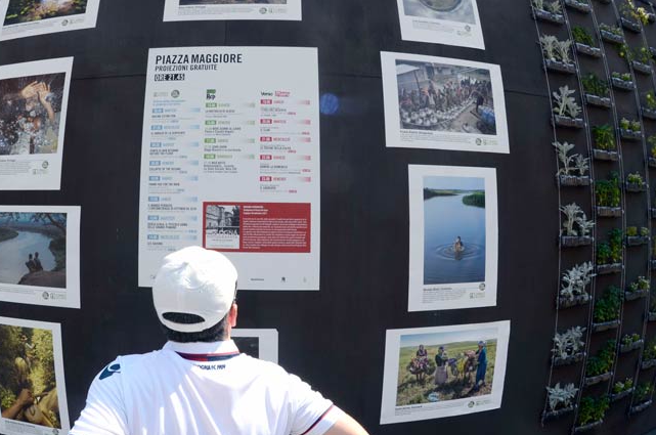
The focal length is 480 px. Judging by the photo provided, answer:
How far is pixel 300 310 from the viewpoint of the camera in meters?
4.67

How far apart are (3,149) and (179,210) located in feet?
6.94

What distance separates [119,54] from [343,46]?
2295 millimetres

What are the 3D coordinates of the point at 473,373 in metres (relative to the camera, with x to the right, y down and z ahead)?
(1.47, 1.61, 5.28)

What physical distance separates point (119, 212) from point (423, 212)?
3.01 meters

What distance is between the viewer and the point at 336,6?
16.4 ft

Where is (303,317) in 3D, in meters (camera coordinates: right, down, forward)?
(-0.25, 0.96, 4.68)

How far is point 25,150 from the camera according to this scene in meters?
4.67

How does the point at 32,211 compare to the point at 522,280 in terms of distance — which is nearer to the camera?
the point at 32,211

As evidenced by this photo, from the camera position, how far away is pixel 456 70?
17.3 ft

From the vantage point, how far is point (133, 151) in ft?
14.9

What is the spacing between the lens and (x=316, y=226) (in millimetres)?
4674

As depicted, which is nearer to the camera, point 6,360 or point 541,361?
point 6,360

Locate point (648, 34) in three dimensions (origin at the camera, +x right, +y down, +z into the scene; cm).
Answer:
(468, -273, 774)

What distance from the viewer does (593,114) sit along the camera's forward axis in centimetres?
625

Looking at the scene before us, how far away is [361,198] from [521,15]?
3085 mm

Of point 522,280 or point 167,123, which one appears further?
point 522,280

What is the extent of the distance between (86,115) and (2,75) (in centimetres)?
122

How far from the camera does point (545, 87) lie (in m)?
5.80

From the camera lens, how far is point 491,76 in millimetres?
5435

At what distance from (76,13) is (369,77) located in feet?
10.5
